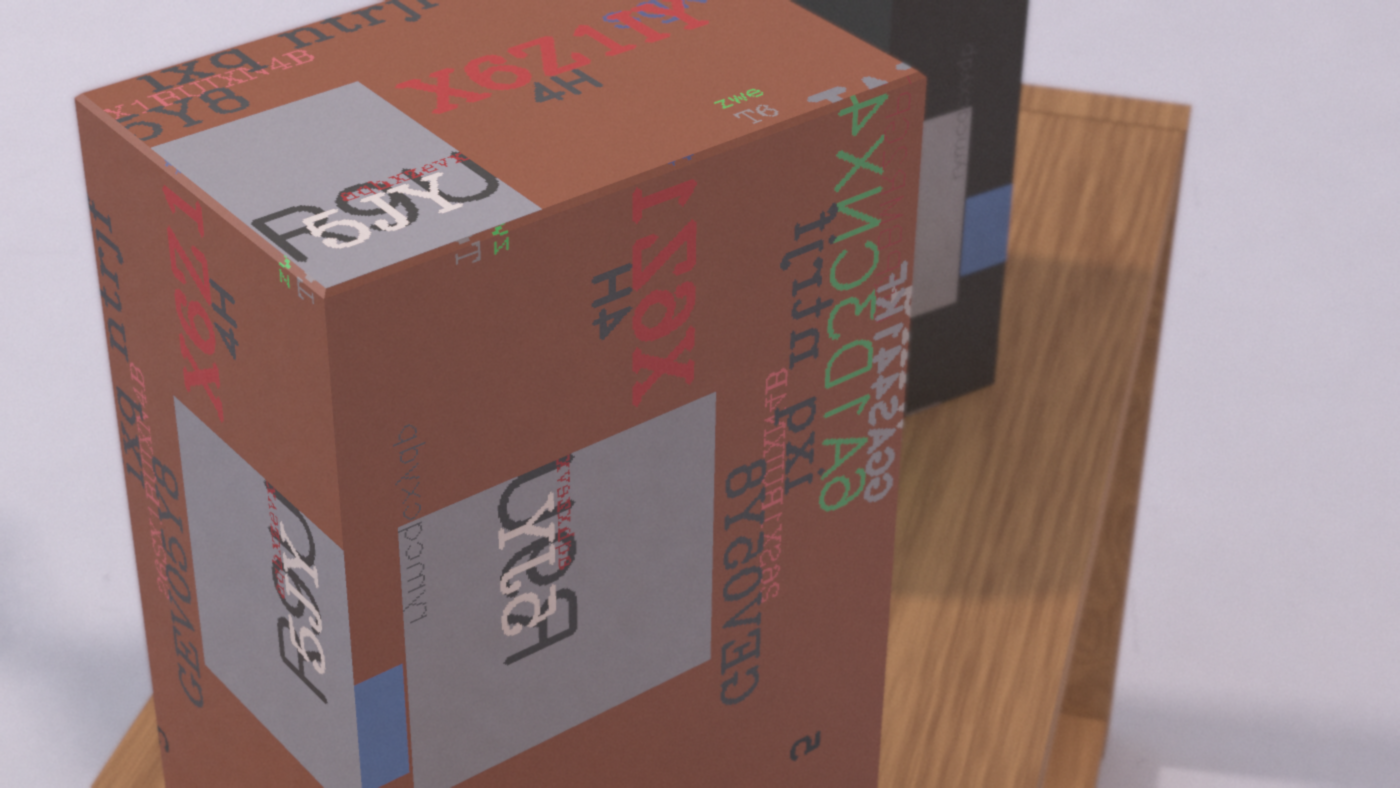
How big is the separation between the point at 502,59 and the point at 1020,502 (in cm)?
23.8

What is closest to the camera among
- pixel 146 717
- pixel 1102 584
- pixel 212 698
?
pixel 212 698

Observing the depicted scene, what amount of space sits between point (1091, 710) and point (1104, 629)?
1.26 inches

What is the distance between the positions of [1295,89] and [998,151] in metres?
0.679

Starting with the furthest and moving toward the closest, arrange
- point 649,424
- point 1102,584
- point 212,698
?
point 1102,584, point 212,698, point 649,424

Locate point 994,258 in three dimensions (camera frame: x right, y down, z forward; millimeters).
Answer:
(64, -29, 574)

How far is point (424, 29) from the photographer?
35.9cm

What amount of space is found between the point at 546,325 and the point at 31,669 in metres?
0.566

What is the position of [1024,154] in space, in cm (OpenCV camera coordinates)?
(8.4, -6.2, 68.6)

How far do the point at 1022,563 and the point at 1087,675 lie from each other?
273 millimetres

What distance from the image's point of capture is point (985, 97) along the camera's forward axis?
1.800ft

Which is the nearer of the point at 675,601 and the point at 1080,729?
the point at 675,601

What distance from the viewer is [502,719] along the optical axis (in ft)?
1.167

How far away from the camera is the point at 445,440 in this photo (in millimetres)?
325

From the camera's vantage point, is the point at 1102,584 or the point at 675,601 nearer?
the point at 675,601

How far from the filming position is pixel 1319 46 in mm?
1236

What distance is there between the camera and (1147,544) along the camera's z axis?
91.3 centimetres

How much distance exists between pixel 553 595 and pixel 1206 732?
519 mm

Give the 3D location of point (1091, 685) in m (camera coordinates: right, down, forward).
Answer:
(0.120, 0.089, 0.806)

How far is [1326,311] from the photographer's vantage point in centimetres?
104.1

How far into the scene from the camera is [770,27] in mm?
361

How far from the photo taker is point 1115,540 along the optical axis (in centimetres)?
77.4
